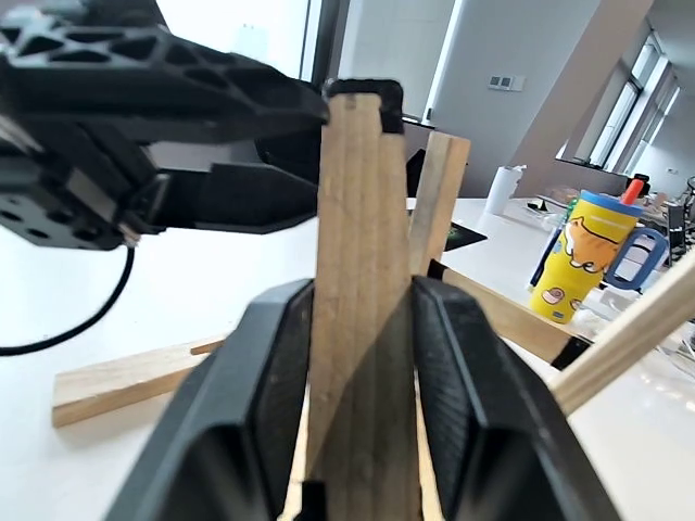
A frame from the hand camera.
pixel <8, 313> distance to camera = 12.1 in
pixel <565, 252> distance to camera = 21.1 in
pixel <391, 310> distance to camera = 3.6 in
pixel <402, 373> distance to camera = 3.4 in
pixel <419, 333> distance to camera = 3.3 in
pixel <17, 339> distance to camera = 11.2 in
